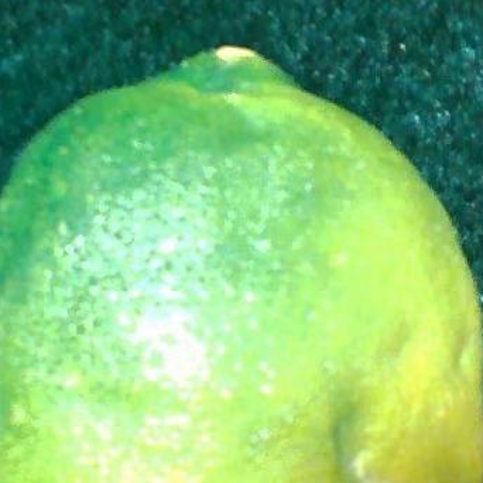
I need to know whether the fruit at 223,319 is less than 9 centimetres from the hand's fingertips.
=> Yes
